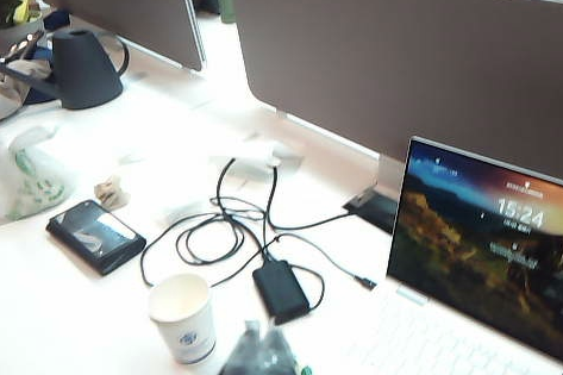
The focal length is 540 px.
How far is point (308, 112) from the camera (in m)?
1.084
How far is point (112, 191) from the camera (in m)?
0.945
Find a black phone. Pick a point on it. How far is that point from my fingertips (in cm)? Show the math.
Where the fingertips would meet: at (258, 336), depth ≈ 9.6 cm
Black phone: at (86, 227), depth ≈ 88.0 cm
Forward = object depth − fingertip depth = 88.0 − 9.6 = 78.4 cm
Right of the fingertips ≈ -35.2 cm
Down from the fingertips ≈ 12.9 cm
Straight-line distance = √(forward² + right² + down²) = √(78.4² + (-35.2)² + 12.9²) = 86.9 cm
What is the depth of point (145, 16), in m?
1.490
